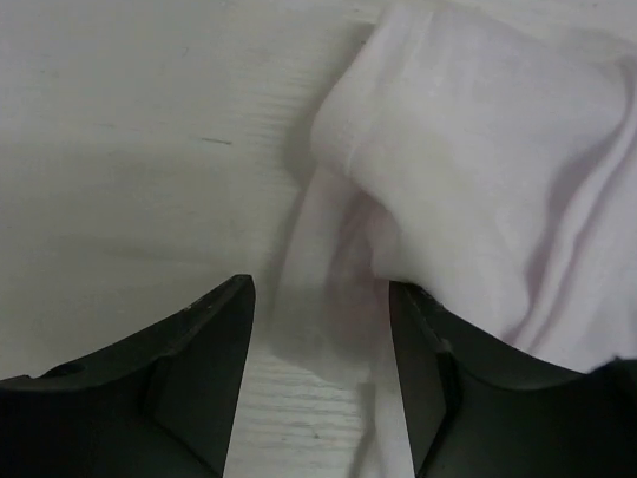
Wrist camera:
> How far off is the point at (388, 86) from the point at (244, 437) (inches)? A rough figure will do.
roughly 5 inches
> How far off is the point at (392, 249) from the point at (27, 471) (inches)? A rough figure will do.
roughly 4 inches
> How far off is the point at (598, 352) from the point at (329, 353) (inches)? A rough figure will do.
roughly 4 inches
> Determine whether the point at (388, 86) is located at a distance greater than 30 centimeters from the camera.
nope
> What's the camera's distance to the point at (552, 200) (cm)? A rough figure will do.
roughly 16 centimeters
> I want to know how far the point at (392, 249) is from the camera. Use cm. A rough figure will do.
roughly 14 centimeters
